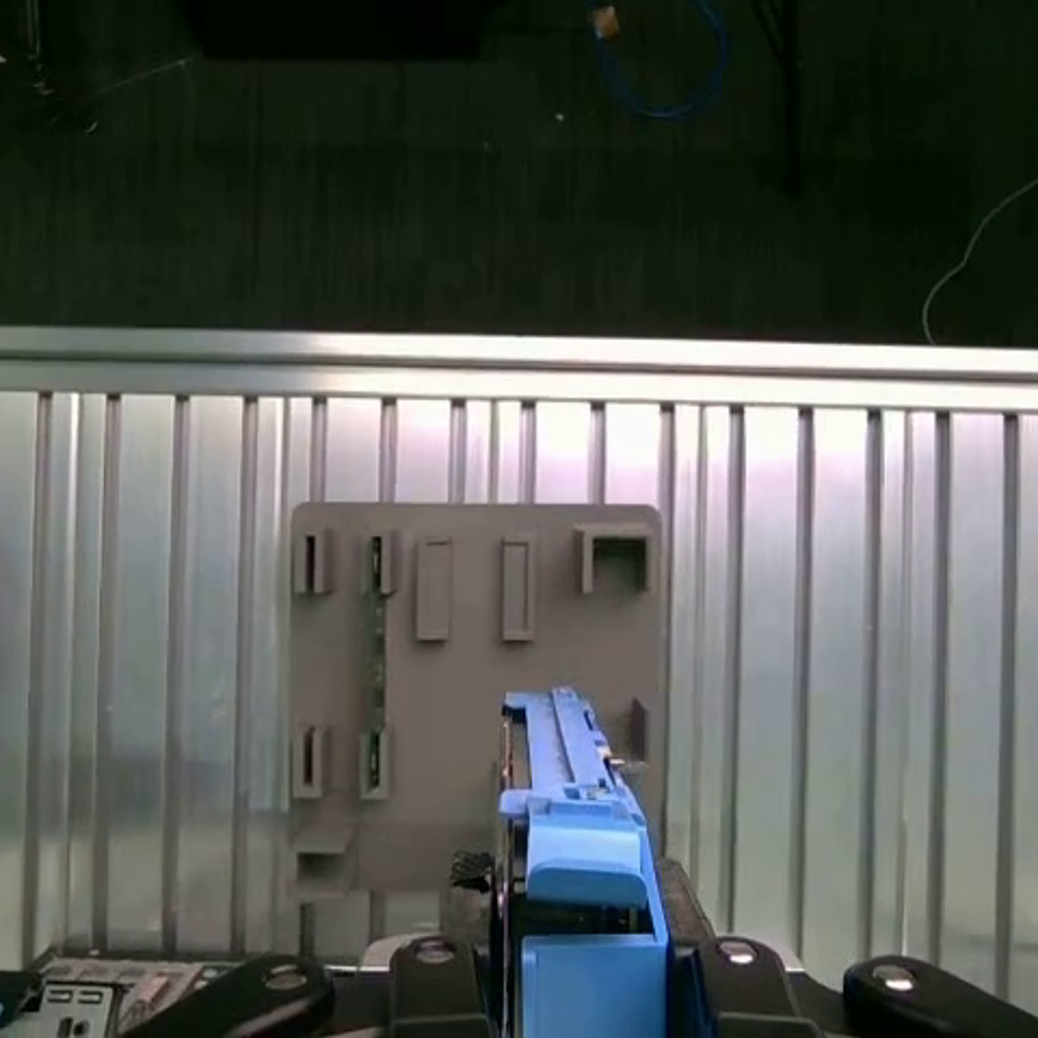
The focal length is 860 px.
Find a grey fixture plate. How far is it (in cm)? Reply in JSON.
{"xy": [470, 630], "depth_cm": 47.4}
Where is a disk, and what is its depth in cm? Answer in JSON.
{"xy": [571, 835], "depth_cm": 13.0}
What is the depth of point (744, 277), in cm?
130.4
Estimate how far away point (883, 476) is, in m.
0.490
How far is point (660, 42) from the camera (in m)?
1.306
